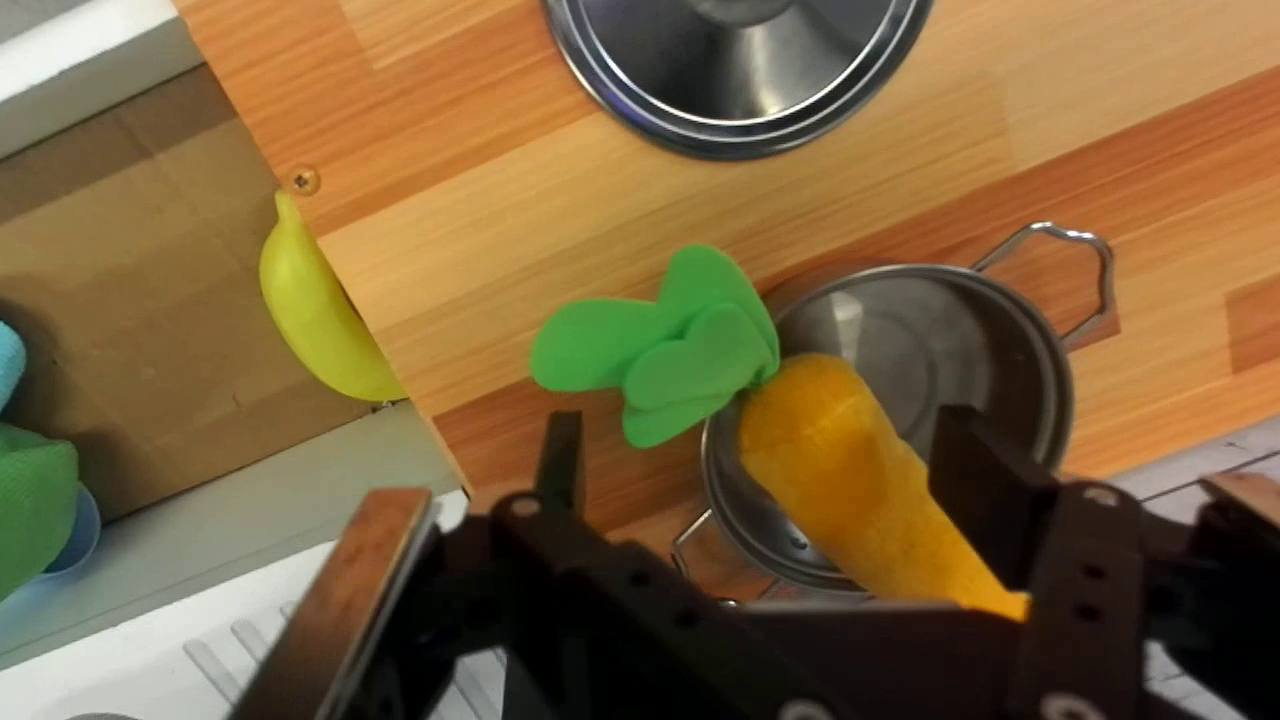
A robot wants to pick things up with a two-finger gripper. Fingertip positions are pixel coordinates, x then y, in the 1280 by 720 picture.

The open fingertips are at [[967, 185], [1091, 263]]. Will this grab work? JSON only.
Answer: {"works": true}

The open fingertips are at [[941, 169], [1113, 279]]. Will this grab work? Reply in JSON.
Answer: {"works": true}

